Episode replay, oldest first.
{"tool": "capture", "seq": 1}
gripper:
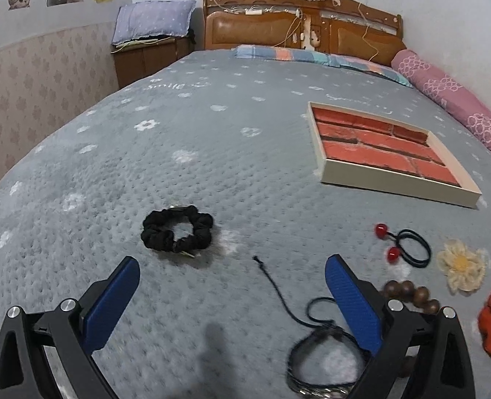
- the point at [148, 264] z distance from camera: 17.8 centimeters
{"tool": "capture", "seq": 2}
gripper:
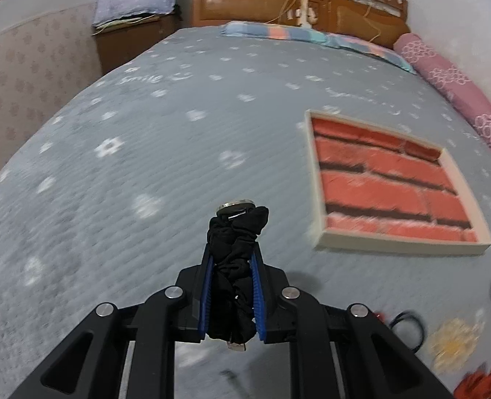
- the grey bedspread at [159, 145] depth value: 31.6 centimeters
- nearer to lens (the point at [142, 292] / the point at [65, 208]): the point at [142, 292]
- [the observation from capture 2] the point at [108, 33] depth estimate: 109.1 centimeters
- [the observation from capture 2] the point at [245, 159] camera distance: 30.4 centimeters
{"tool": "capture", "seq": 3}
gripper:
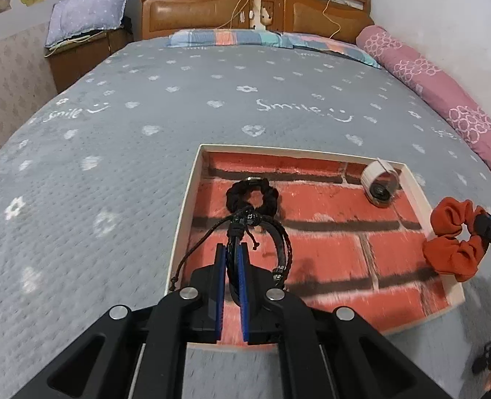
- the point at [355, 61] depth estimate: 102.7 centimeters
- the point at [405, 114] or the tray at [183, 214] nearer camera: the tray at [183, 214]
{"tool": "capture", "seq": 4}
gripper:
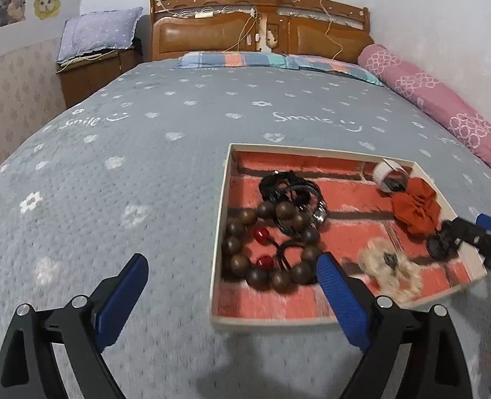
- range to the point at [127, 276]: 8.4 centimeters
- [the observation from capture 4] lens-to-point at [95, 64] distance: 110.0 centimeters
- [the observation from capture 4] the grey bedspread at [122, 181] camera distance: 28.6 centimeters
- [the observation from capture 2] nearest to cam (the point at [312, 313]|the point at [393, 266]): the point at [312, 313]
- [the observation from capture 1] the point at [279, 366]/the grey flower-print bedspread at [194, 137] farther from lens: the grey flower-print bedspread at [194, 137]
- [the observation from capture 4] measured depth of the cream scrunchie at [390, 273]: 16.7 centimeters
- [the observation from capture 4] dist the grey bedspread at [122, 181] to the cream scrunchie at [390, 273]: 34.2 centimeters
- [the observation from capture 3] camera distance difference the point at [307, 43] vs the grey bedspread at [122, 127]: 66.8 centimeters
